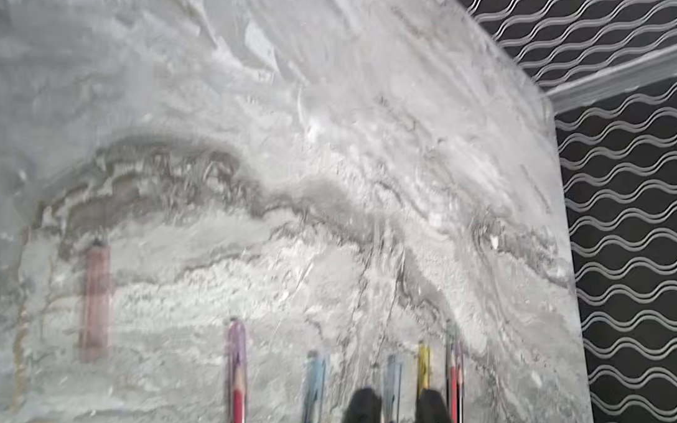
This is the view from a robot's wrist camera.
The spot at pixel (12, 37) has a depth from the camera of 21.0 cm.
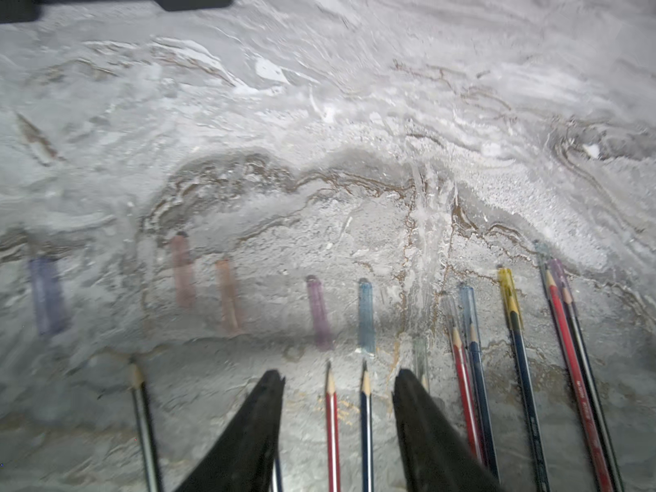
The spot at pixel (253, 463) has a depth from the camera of 7.3 cm.
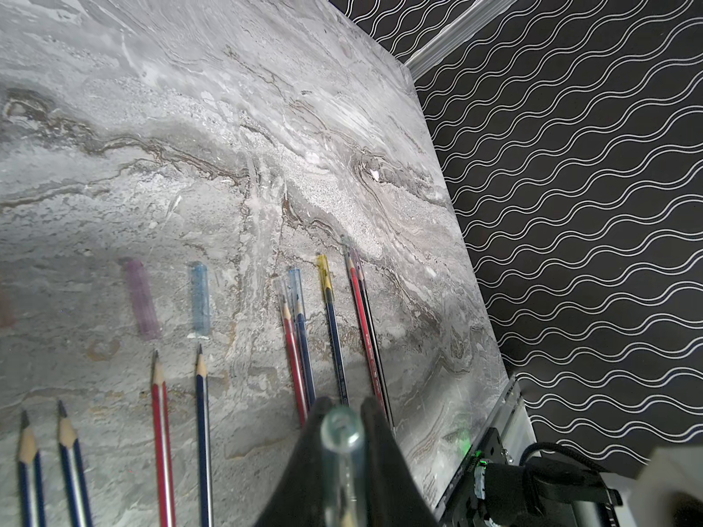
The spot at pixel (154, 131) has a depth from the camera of 21.4 cm.
